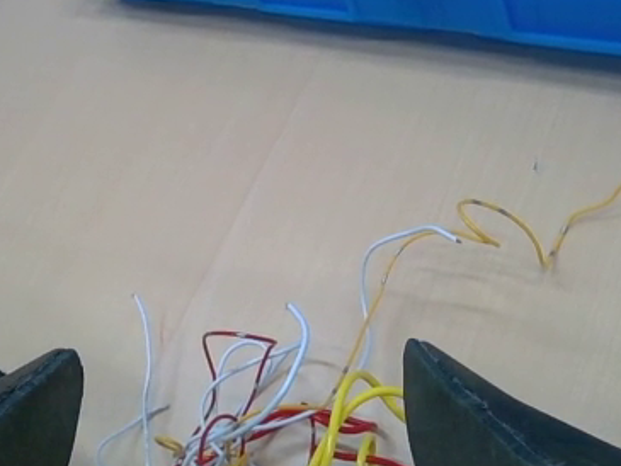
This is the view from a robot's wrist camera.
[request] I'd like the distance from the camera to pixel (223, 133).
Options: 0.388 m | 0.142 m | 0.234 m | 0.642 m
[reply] 0.388 m
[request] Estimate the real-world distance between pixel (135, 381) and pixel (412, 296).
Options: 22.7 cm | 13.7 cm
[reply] 13.7 cm
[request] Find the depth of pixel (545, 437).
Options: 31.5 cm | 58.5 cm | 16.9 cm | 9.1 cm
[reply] 9.1 cm
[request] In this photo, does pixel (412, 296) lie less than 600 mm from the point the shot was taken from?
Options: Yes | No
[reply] Yes
